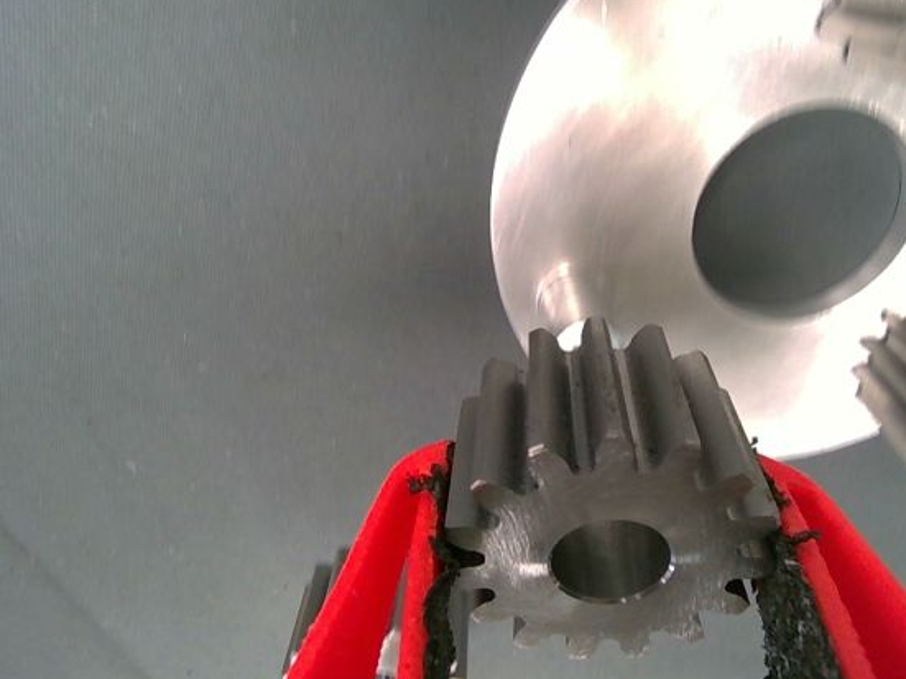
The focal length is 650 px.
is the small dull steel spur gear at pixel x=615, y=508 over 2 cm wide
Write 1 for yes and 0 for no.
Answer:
1
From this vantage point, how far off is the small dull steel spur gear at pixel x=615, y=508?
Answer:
That's 73 mm.
